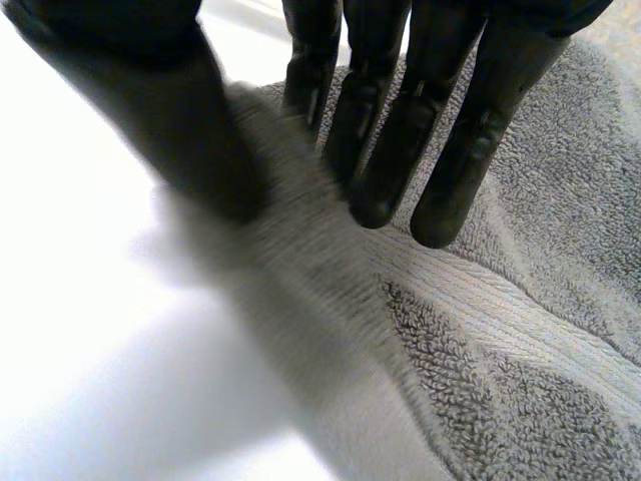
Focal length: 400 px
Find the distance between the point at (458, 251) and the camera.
15.7 cm.
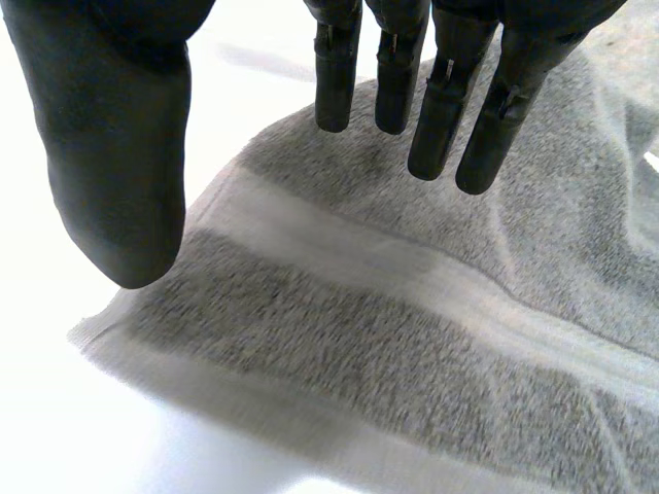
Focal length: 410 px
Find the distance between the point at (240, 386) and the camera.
13.2 cm.
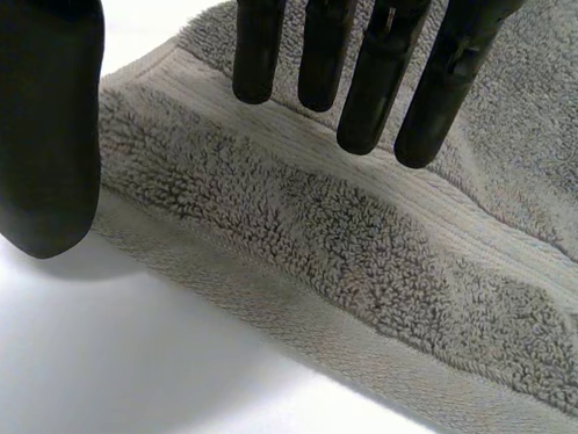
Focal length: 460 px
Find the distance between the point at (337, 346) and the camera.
13.2 cm.
